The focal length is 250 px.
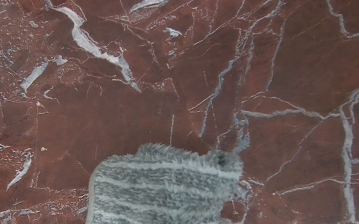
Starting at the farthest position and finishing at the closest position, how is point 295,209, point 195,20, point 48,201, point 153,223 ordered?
point 195,20 > point 295,209 > point 48,201 > point 153,223

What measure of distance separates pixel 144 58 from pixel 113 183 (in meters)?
0.112

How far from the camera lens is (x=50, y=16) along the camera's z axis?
0.754 ft

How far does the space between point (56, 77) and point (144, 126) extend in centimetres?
9.3

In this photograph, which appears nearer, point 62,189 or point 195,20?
point 62,189

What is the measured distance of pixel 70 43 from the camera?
22.5 centimetres

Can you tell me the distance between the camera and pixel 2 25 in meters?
0.220

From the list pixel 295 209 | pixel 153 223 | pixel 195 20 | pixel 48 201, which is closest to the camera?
pixel 153 223

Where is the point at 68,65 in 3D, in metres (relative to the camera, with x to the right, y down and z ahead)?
(-0.104, -0.042, 0.220)

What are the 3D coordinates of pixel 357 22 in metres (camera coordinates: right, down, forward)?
(0.140, -0.066, 0.265)

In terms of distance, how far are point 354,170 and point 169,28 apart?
18.3 centimetres

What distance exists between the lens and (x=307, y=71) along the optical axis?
0.248 meters

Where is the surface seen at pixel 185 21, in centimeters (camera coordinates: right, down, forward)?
(0.1, -7.5, 24.6)

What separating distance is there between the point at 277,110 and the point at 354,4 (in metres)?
0.108

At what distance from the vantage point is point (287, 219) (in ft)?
0.702

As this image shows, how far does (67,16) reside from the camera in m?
0.232

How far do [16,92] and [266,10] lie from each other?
9.27 inches

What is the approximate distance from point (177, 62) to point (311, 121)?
117 millimetres

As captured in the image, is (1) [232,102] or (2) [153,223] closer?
(2) [153,223]

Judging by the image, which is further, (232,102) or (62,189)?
(232,102)

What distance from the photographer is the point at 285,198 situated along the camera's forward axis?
0.218 m

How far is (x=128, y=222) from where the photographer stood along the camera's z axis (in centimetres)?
16.4

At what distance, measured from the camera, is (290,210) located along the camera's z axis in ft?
0.710
